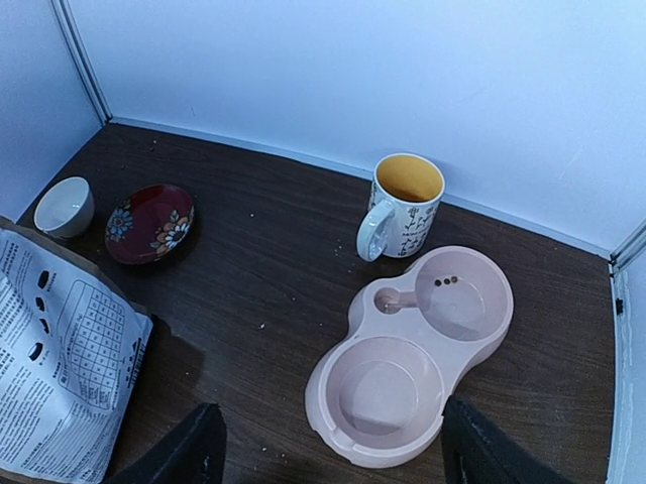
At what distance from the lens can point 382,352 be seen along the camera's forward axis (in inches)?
14.66

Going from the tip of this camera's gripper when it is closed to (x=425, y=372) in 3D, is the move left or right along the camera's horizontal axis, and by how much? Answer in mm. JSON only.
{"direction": "right", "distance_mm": 106}

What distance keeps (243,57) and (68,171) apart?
0.460 m

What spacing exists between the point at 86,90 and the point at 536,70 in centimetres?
90.1

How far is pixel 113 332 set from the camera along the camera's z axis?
0.314 m

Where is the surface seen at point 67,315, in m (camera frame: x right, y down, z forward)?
(-0.256, 0.074, 0.263)

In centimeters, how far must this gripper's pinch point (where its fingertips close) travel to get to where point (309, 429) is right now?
29.5

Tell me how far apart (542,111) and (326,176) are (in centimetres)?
35.4

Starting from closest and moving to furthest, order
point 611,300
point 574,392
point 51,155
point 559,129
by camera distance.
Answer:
1. point 574,392
2. point 559,129
3. point 611,300
4. point 51,155

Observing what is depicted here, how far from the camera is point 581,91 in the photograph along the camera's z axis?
333mm

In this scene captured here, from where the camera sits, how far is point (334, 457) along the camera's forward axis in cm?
32.2

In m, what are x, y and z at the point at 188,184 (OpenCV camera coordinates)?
(-0.241, -0.096, 0.553)

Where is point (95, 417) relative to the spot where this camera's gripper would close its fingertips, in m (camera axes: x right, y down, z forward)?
(-0.227, 0.118, 0.154)

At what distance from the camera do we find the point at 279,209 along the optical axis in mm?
521

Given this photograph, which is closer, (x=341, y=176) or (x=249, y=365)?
(x=249, y=365)

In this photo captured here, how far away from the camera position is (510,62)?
352 millimetres

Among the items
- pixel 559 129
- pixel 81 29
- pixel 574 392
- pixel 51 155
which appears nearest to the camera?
pixel 574 392

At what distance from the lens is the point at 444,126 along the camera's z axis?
1.533 ft

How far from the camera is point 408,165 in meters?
0.426

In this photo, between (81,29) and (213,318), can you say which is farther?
(81,29)

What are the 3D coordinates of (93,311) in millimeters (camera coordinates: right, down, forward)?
(-245, 75, 294)

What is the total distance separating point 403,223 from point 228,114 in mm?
401

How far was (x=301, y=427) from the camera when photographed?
343mm

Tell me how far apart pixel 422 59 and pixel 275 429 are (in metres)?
0.491

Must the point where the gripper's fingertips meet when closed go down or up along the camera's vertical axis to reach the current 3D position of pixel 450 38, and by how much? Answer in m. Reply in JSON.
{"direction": "up", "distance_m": 0.308}

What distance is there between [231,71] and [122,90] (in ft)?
1.068

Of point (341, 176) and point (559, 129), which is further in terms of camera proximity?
point (341, 176)
